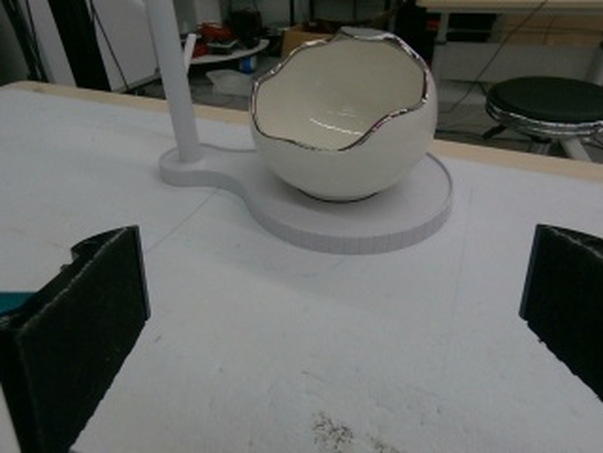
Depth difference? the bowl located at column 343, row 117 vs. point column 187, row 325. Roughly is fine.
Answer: 0.11 m.
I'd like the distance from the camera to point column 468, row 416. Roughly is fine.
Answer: I'd say 0.19 m.
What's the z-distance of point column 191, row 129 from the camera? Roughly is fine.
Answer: The camera is 0.35 m from point column 191, row 129.
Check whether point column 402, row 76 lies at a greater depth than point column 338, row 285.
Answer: yes
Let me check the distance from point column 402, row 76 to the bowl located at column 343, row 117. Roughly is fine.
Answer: I get 0.06 m.
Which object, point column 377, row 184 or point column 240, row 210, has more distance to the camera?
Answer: Point column 240, row 210 is more distant.
